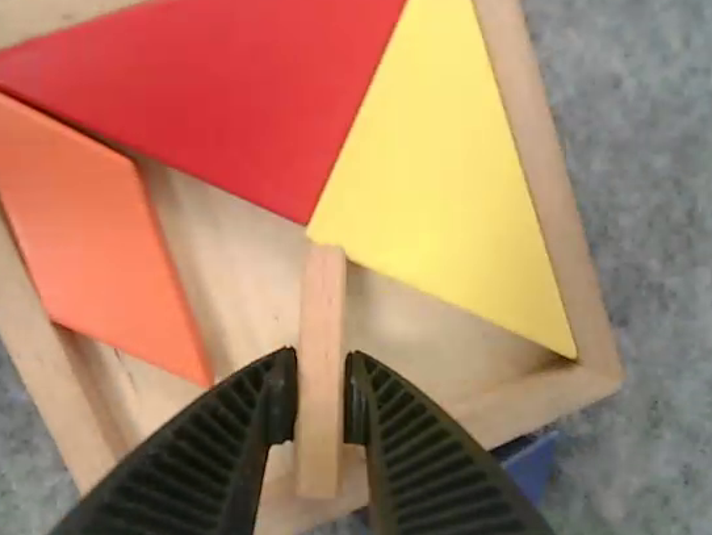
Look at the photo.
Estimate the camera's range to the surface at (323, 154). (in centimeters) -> The camera is 12.1 centimeters from the surface at (323, 154).
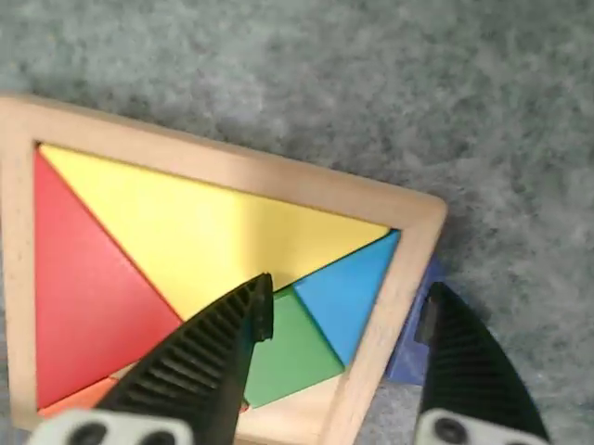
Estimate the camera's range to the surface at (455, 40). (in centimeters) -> The camera is 10.9 centimeters from the surface at (455, 40).
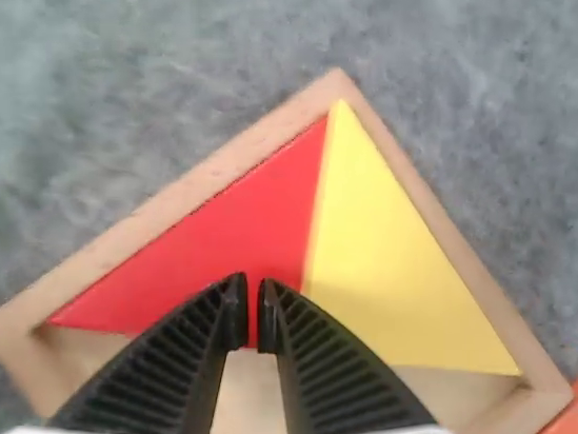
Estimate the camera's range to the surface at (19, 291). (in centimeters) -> The camera is 13.6 centimeters from the surface at (19, 291).
